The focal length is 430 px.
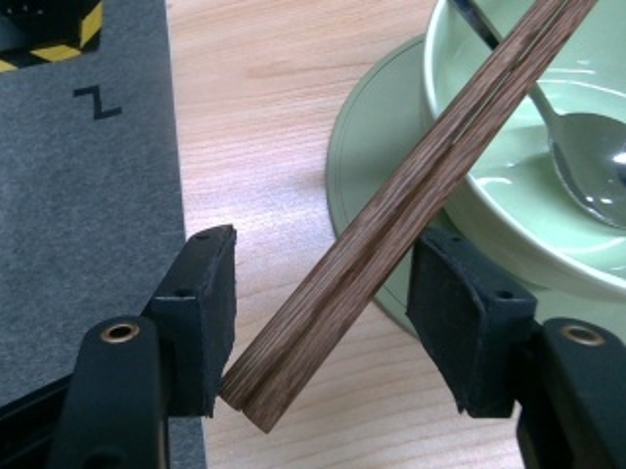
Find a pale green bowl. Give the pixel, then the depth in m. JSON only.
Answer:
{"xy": [552, 225], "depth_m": 0.158}

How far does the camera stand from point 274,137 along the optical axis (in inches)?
7.51

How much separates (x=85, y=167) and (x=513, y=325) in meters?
1.002

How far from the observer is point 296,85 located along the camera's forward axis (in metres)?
0.199

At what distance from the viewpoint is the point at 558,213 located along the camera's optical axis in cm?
15.8

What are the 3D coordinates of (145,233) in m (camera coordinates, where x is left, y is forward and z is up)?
(0.345, 0.852, 0.002)

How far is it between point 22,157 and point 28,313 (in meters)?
0.365

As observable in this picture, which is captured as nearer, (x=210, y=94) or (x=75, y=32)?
(x=210, y=94)

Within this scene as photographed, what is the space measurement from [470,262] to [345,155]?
0.349 feet

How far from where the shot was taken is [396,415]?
6.02 inches

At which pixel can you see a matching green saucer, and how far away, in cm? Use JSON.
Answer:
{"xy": [357, 147], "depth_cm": 18.3}

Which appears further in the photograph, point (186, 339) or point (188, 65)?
point (188, 65)

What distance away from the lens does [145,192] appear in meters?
0.883

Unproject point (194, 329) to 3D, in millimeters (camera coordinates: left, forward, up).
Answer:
(21, 73, -17)

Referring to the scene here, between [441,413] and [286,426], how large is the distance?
2.17 inches

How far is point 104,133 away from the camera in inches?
36.64

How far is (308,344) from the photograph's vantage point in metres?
0.082

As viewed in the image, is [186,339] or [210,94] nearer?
[186,339]

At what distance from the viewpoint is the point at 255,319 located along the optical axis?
0.166m
